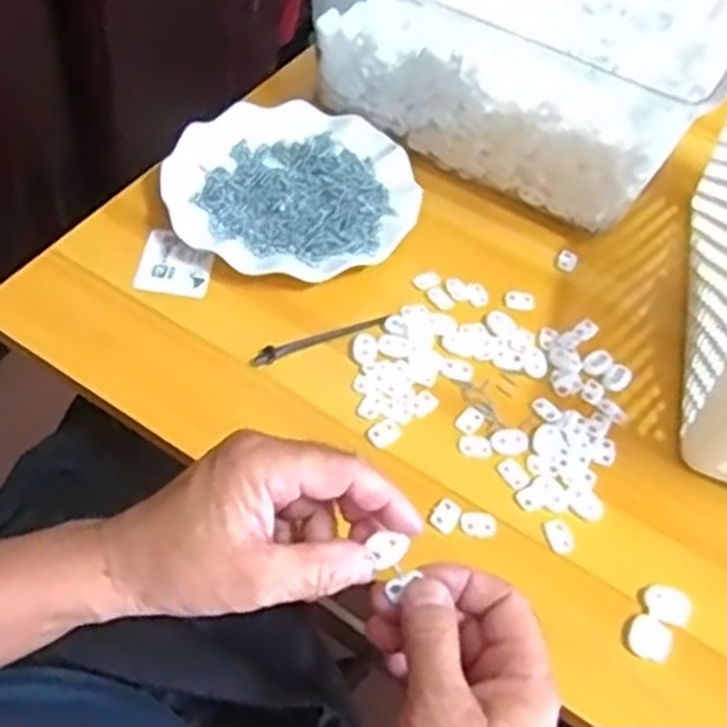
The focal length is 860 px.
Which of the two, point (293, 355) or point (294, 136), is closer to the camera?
point (293, 355)

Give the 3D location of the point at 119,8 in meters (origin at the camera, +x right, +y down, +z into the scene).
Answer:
(-0.274, -0.400, 0.932)

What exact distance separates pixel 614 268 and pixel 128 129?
0.674 metres

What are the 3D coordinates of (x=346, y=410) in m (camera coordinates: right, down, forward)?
(-0.011, 0.029, 0.535)

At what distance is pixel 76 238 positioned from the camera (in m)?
0.587

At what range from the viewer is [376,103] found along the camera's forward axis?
668 mm

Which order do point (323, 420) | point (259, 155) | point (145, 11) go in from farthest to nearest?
point (145, 11) → point (259, 155) → point (323, 420)

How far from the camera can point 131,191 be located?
0.619m

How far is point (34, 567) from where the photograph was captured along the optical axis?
1.189ft

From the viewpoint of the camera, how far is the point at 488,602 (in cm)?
40.1

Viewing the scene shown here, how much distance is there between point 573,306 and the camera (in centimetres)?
61.9

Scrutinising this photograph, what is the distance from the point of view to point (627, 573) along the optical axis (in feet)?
1.621

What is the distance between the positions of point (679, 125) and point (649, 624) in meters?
0.301

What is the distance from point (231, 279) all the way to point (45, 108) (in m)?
0.536

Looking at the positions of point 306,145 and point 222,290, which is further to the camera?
point 306,145

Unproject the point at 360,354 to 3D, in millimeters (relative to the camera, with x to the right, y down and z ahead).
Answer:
(-3, -6, 560)

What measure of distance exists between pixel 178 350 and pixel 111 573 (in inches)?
8.16

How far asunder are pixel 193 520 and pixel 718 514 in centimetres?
33.0

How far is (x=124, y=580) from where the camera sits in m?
0.363

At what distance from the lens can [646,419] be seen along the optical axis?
1.859 ft

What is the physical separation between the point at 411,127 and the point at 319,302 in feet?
0.555

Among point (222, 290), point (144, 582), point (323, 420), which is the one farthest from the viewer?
point (222, 290)

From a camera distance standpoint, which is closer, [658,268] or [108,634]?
[108,634]
